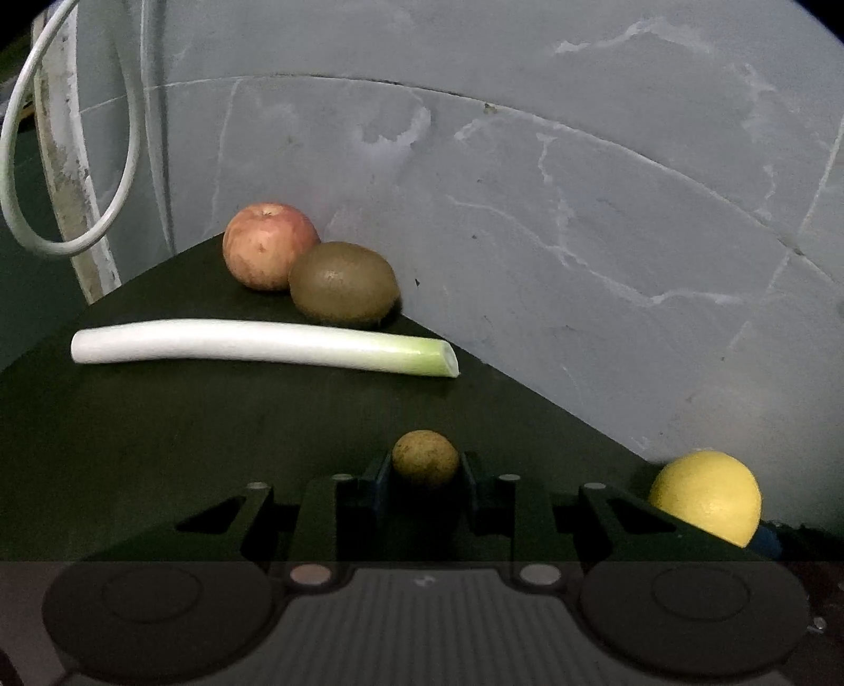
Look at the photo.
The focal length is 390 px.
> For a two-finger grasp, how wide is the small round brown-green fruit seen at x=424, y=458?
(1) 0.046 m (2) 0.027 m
(2) 0.027 m
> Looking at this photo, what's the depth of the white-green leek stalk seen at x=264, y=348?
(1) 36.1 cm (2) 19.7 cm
(2) 19.7 cm
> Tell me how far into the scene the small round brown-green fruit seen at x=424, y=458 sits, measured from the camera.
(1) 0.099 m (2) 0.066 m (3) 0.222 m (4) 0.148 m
(4) 0.148 m
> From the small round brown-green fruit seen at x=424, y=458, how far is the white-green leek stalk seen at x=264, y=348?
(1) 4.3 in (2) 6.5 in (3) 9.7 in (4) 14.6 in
(1) 4.3 in
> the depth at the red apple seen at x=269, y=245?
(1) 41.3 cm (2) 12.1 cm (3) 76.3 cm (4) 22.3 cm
(4) 22.3 cm
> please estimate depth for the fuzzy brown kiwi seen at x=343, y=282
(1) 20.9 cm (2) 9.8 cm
(1) 20.9 cm
